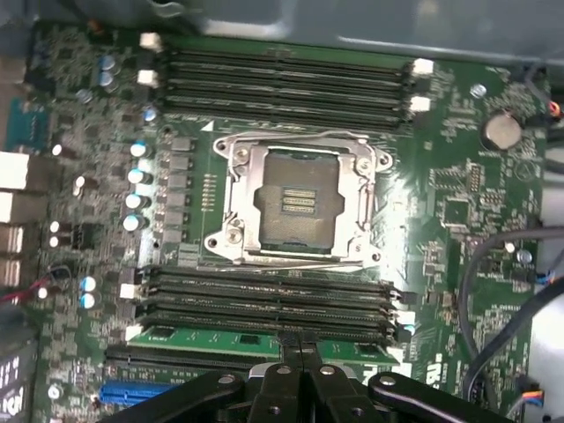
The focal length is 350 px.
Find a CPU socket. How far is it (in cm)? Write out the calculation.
Position in the image: (298, 209)
Opposite edges: (225, 197), (374, 200)
Size in pixels = sqrt((374 - 225)^2 + (200 - 197)^2) = 149 px
Actual size: about 8.4 cm
Depth = focal length * actual size / size in pixels = 350 * 8.4 / 149 = 19.7 cm
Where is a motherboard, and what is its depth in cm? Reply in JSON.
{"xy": [253, 191], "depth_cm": 19.3}
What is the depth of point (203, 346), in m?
0.172
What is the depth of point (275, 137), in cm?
19.7
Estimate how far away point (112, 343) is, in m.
0.200
